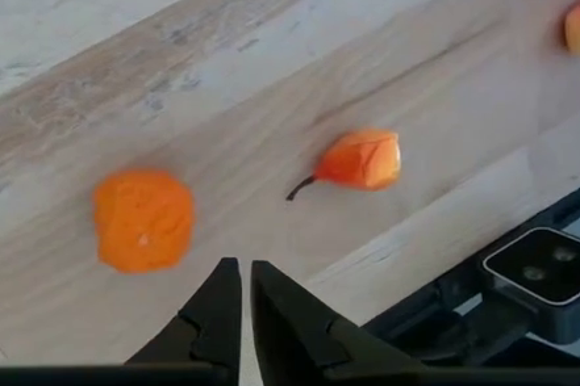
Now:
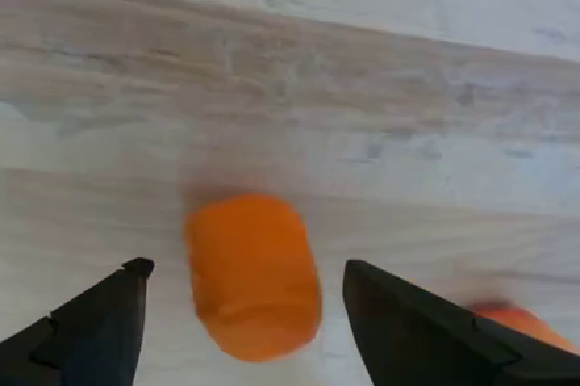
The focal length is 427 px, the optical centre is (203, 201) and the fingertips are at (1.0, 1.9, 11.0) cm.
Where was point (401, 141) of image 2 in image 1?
[166, 89]
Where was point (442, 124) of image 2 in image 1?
[182, 62]
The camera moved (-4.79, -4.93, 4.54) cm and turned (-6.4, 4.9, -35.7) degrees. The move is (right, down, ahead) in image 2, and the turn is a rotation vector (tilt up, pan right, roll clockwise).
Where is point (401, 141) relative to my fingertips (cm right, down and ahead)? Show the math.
In image 1: (166, 89)
Lens distortion: small
Without the rotation = (166, 89) rotated by (6.4, -4.9, 35.7) degrees = (220, 27)
Shift in x = 220 - 401 = -181 px
Pixels from centre = 220 - 203 = 17 px
Depth = (focal length * move right - pixels from centre * move ahead) / shift = (427 * (-4.79) - 17 * 4.54) / (-181) = (-2045.33 - 77.18) / (-181) = -2122.51 / (-181) = 11.7 cm
Right of the camera = (x - centre x) * depth / focal length = (401 - 203) * 11.7 / 427 = 5.4 cm
Down from the camera = (y - centre y) * depth / focal length = (141 - 201) * 11.7 / 427 = -1.6 cm
From the fingertips = (right, down, depth) - fingertips = (5.4, -1.6, 11.7) - (1.0, 1.9, 11.0) = (4.4, -3.5, 0.7) cm
Between the fingers? no
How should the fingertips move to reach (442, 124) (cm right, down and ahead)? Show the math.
In image 1: (182, 62)
Lens distortion: small
Without the rotation = (182, 62) rotated by (6.4, -4.9, 35.7) degrees = (250, 14)
Shift in x = 250 - 442 = -192 px
Pixels from centre = 250 - 203 = 47 px
Depth = (focal length * move right - pixels from centre * move ahead) / shift = (427 * (-4.79) - 47 * 4.54) / (-192) = (-2045.33 - 213.38) / (-192) = -2258.71 / (-192) = 11.8 cm
Right of the camera = (x - centre x) * depth / focal length = (442 - 203) * 11.8 / 427 = 6.6 cm
Down from the camera = (y - centre y) * depth / focal length = (124 - 201) * 11.8 / 427 = -2.1 cm
From the fingertips = (right, down, depth) - fingertips = (6.6, -2.1, 11.8) - (1.0, 1.9, 11.0) = (5.6, -4.0, 0.8) cm
Between the fingers? no
